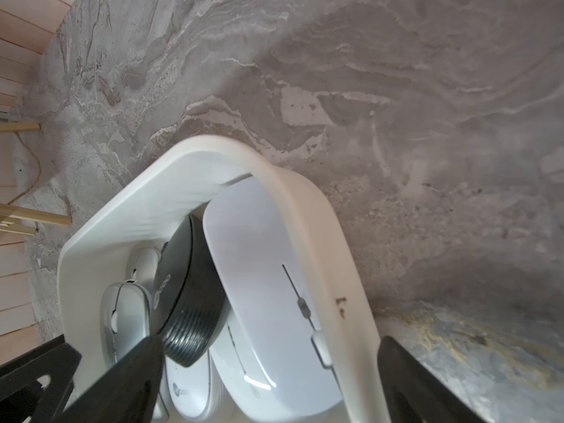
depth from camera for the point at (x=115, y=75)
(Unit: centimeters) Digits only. 25.5
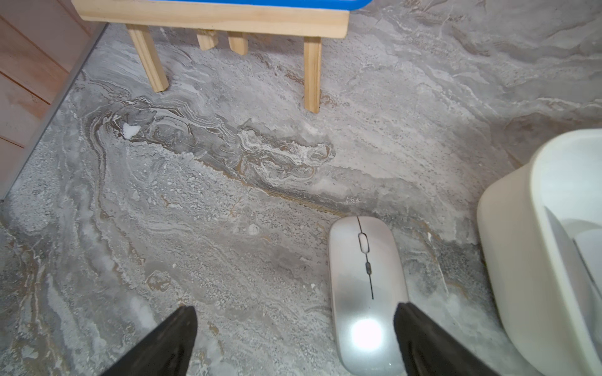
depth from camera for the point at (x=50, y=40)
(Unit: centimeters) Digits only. 29.9
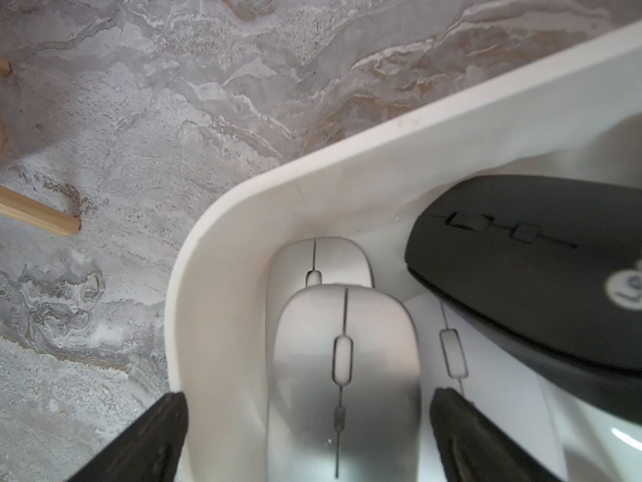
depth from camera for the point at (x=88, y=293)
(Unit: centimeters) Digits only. 19.7
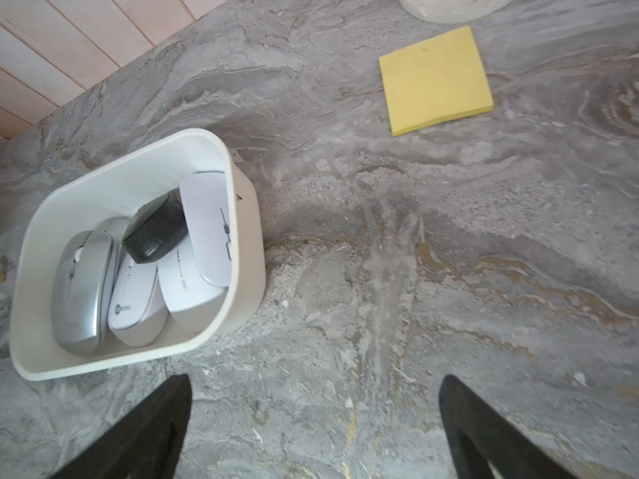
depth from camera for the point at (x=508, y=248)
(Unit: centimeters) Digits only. 19.4
